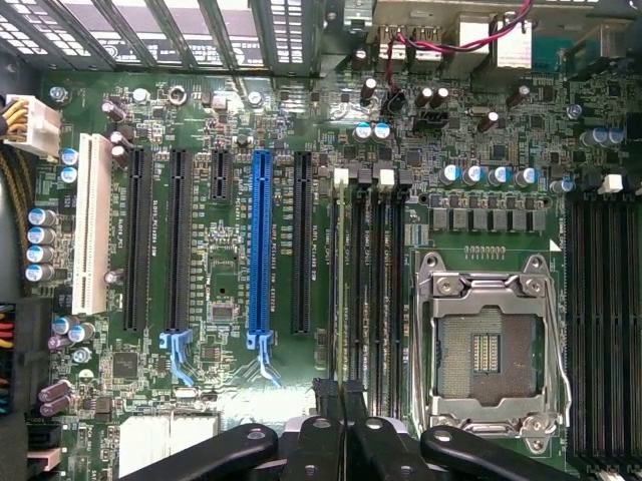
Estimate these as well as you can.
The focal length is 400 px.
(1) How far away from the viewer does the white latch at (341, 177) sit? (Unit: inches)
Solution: 7.4 in
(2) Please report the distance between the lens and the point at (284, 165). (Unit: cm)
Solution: 20.7 cm
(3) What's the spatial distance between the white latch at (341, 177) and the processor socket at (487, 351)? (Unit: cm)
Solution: 11.7 cm
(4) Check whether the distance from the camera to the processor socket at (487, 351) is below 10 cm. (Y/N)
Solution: N
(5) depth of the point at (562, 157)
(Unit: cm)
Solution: 21.3 cm
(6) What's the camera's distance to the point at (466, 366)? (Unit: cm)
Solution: 20.3 cm
